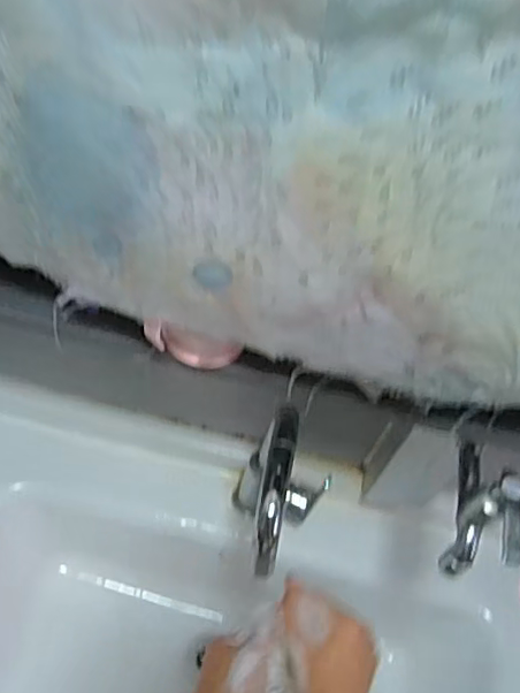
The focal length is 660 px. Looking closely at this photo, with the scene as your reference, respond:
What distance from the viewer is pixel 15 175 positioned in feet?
1.397

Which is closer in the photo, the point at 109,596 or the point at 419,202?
the point at 419,202

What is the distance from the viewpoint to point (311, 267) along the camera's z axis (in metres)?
0.420

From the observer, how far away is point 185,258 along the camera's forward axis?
429mm

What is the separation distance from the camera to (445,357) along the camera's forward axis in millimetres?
441

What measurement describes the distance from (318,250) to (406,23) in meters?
0.119

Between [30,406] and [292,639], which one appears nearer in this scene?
[292,639]

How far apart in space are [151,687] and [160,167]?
662mm

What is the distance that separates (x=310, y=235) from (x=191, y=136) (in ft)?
0.282

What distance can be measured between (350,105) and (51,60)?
0.504 ft

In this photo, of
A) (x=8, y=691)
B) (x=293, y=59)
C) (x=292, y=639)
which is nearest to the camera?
(x=293, y=59)

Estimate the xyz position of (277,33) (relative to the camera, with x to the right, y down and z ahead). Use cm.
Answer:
(0.5, -14.0, 34.7)

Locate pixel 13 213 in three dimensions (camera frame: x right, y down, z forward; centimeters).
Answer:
(-16.6, -8.5, 44.7)

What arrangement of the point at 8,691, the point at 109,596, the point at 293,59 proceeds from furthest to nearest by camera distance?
the point at 109,596, the point at 8,691, the point at 293,59

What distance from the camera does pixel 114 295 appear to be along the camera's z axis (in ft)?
1.546

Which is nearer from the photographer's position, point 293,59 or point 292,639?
point 293,59

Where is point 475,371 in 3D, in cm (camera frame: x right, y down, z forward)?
(13.3, 2.1, 44.4)

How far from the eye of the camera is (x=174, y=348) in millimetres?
527

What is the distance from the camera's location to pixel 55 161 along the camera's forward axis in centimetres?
40.7

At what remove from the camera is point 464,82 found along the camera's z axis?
34.5 cm

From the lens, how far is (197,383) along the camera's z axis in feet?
2.611

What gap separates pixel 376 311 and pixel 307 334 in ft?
0.150

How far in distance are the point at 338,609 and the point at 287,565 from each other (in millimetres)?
320
